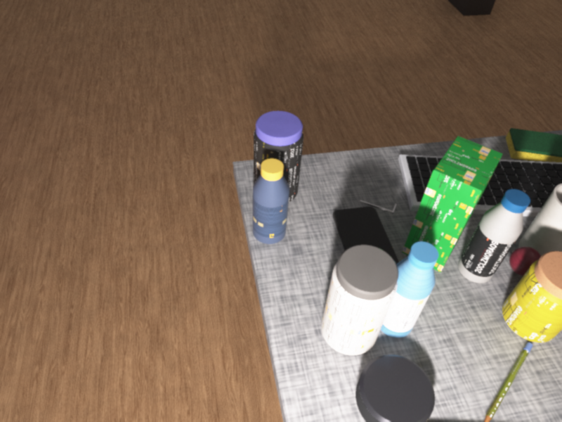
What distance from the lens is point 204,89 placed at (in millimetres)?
2345

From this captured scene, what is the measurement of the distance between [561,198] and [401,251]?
0.239 metres

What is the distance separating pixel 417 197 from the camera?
76.0 cm

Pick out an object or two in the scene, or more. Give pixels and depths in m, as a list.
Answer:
- ball (523,259): 0.656 m
- bottle (494,237): 0.602 m
- jar (279,145): 0.662 m

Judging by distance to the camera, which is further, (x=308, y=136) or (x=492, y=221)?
(x=308, y=136)

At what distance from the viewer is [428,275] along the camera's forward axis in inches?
20.48

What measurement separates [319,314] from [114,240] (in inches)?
48.09

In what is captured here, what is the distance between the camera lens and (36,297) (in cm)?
148.5

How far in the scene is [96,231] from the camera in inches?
66.31

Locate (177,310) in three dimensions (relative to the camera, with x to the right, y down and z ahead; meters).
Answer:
(-0.330, 0.316, 1.479)

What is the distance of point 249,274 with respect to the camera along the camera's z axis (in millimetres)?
1587

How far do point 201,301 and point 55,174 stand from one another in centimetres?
86.9

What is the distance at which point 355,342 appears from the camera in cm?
55.4

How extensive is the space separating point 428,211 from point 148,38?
247.8 centimetres

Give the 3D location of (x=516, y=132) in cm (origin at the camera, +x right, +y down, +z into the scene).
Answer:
(44.8, -14.9, 88.3)

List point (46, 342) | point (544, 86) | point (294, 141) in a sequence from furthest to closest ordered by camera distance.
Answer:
point (544, 86) → point (46, 342) → point (294, 141)

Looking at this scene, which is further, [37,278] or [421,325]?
[37,278]

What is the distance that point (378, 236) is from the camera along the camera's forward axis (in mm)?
709
